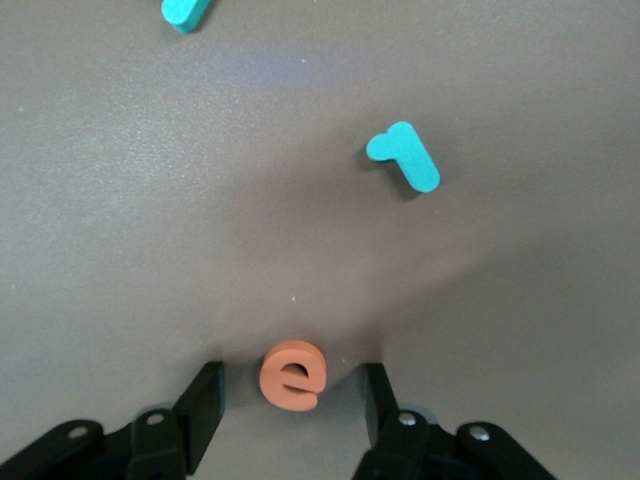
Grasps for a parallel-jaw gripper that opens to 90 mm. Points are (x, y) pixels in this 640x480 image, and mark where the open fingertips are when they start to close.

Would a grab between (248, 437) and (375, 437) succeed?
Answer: No

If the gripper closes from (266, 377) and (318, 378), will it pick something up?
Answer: No

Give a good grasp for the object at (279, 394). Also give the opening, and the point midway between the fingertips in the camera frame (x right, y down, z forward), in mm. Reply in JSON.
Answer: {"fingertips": [[232, 368], [352, 377]], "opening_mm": 47, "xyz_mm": [-12, 51, 150]}

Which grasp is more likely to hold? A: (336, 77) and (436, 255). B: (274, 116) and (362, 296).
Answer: A

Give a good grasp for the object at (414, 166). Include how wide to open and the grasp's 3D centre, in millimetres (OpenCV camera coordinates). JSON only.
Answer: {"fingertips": [[355, 190], [442, 124]], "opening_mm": 37, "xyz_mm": [26, -29, 134]}

